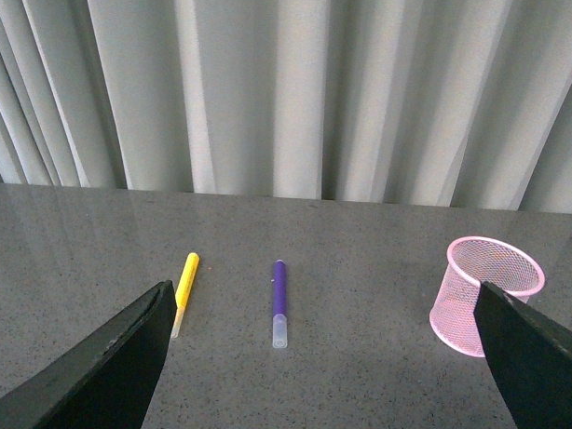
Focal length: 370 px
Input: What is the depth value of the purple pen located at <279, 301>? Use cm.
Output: Around 43.5cm.
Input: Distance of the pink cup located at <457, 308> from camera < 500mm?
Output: Yes
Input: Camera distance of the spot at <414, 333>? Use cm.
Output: Looks like 41.1cm.
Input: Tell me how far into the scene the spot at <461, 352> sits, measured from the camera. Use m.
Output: The camera is 0.390m from the spot at <461, 352>.
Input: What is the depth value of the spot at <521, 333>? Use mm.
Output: 82mm, roughly.
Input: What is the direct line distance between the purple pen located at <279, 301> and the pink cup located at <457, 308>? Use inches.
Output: Roughly 7.6in in a straight line.
